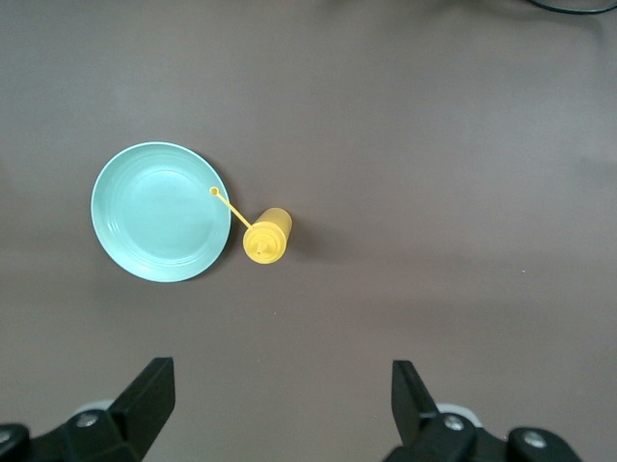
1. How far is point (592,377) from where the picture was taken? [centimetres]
58 centimetres, roughly.
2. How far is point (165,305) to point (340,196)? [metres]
roughly 0.32 metres
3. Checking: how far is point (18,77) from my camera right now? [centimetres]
Estimated at 52 centimetres.
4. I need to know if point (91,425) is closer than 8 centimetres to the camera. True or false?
False.
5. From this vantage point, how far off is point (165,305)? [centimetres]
Depth: 57 centimetres.
